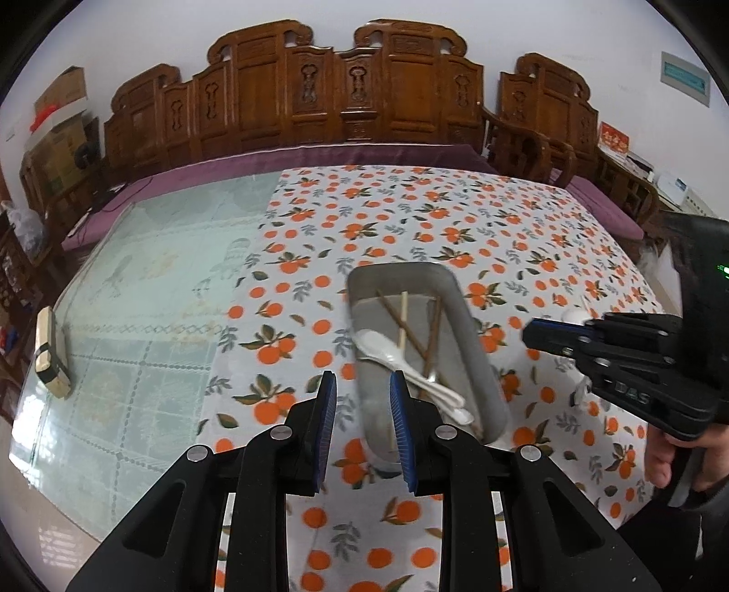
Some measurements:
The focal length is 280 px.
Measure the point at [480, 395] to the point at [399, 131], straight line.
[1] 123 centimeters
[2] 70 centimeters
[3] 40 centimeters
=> 1
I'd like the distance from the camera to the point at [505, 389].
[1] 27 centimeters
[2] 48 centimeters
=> 1
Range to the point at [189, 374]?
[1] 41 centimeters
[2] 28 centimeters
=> 2
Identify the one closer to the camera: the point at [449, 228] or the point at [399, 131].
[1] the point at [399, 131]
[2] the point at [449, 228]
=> 2
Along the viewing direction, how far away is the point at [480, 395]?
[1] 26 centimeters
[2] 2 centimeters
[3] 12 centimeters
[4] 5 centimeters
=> 1
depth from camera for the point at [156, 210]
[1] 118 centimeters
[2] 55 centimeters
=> 2
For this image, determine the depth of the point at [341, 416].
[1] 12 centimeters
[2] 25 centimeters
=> 2
